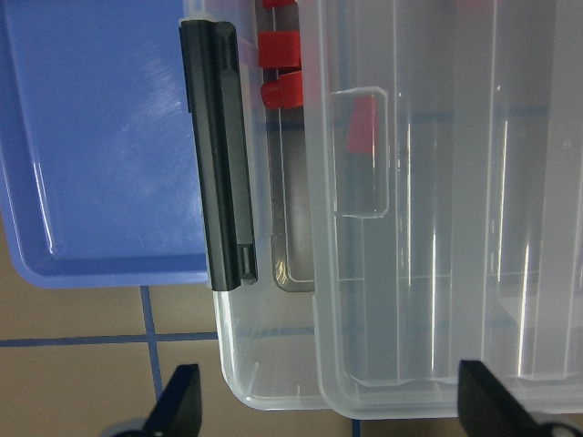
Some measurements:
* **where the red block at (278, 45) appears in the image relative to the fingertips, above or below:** Above.
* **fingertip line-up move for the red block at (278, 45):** Left 29 millimeters; up 190 millimeters.
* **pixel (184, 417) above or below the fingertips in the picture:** Below.
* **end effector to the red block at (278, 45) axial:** 248 millimeters.
